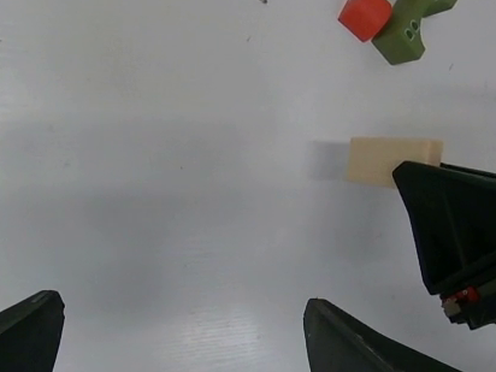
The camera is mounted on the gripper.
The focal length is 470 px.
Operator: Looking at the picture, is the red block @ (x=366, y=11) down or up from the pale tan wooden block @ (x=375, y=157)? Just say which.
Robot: up
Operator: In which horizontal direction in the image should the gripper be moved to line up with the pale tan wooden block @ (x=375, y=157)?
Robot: right
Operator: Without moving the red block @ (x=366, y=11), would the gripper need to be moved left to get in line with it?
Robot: no
